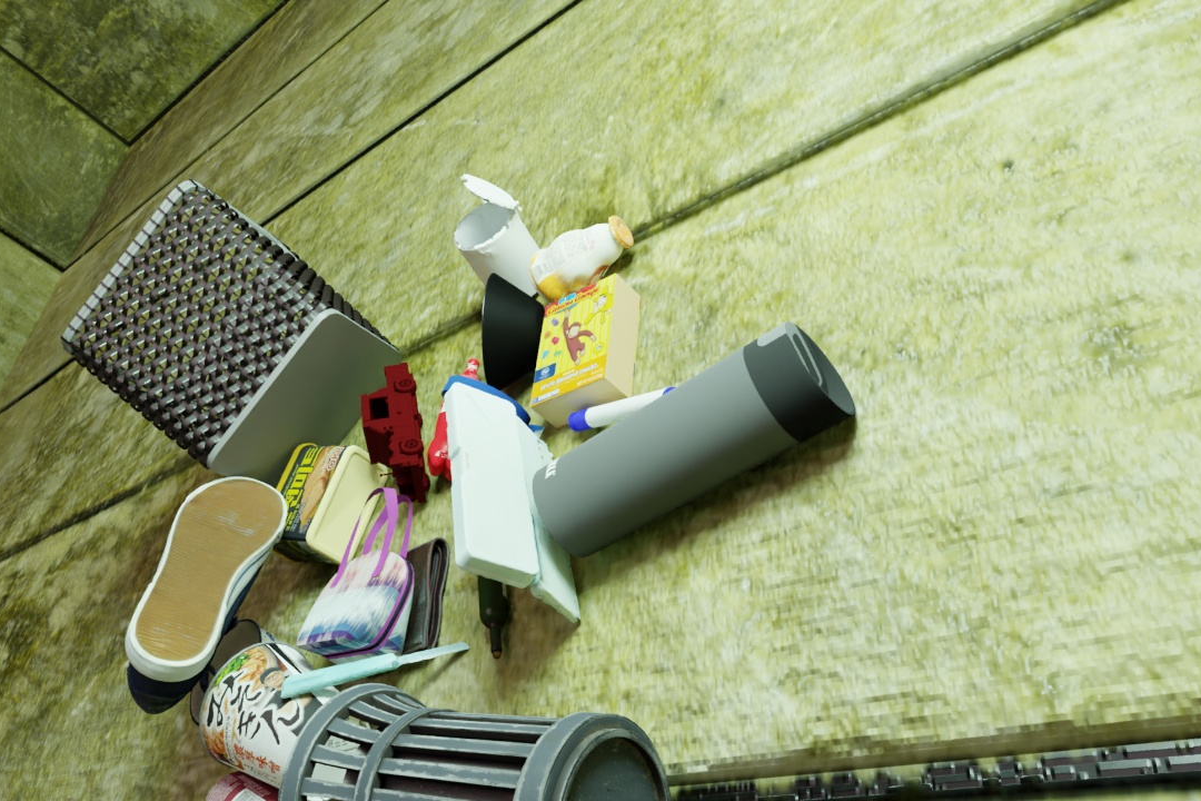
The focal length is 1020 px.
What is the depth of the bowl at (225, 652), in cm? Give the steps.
Opposite edges: (261, 627), (188, 709)
Actual span parallel to the image plane ≈ 11.5 cm
Apparent span = √((261 − 188)² + (709 − 627)²) = 110 px
Depth = focal length × actual span ÷ apparent span = 1020 × 11.5 ÷ 110 = 106.6 cm
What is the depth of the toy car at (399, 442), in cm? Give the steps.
Opposite edges: (398, 363), (416, 503)
Actual span parallel to the image plane ≈ 15.3 cm
Apparent span = √((416 − 398)² + (503 − 363)²) = 141 px
Depth = focal length × actual span ÷ apparent span = 1020 × 15.3 ÷ 141 = 110.7 cm
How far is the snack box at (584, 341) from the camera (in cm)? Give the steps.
Opposite edges: (616, 274), (554, 427)
Actual span parallel to the image plane ≈ 15.7 cm
Apparent span = √((616 − 554)² + (427 − 274)²) = 165 px
Depth = focal length × actual span ÷ apparent span = 1020 × 15.7 ÷ 165 = 97.1 cm
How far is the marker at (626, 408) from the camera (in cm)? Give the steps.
Opposite edges: (568, 417), (674, 389)
Actual span parallel to the image plane ≈ 9.5 cm
Apparent span = √((674 − 568)² + (417 − 389)²) = 110 px
Depth = focal length × actual span ÷ apparent span = 1020 × 9.5 ÷ 110 = 88.1 cm
